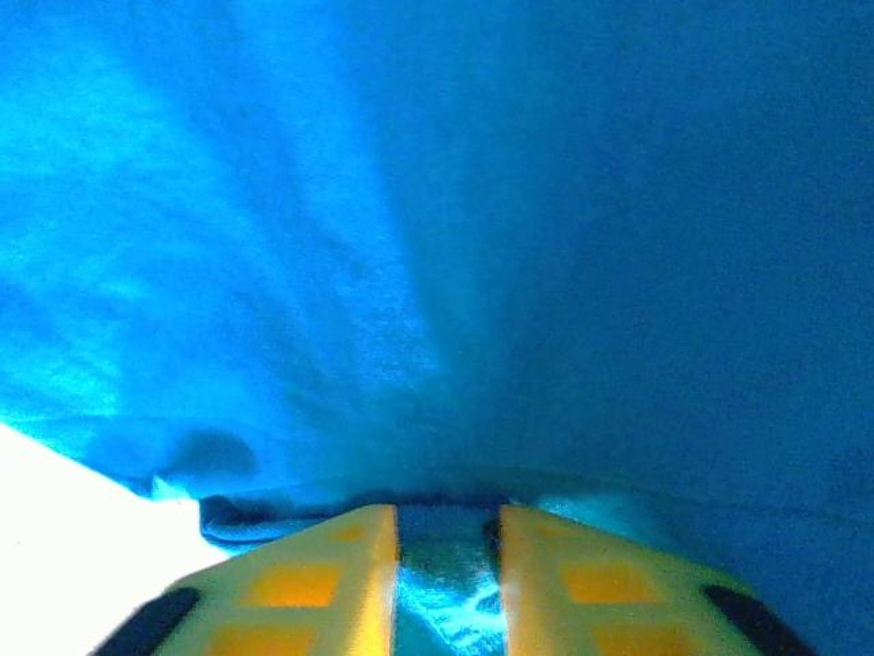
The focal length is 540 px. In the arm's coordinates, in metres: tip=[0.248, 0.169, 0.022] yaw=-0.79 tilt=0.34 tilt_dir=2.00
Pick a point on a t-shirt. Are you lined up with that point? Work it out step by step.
T-shirt: pixel (477, 246)
Going straight down, the gripper lands at: (455, 513)
Error right in the image ≈ 0.003 m
Error up in the image ≈ 0.050 m
Image right, in the arm's axes = (cos(yaw), sin(yaw)) = (cos(-0.79), sin(-0.79)) = (0.704, -0.710)
Image up, in the arm's axes = (-sin(yaw), cos(yaw)) = (0.710, 0.704)
Move = error right × image right + error up × image up = 0.003 × (0.704, -0.710) + 0.050 × (0.710, 0.704) = (0.038, 0.033) m
New position = tip + move = (0.248, 0.169) + (0.038, 0.033) = (0.286, 0.202) m
Length of the move = √(0.038² + 0.033²) = 0.050 m
Lined up (within 0.02 m)? 0.050 ≥ 0.02, so no
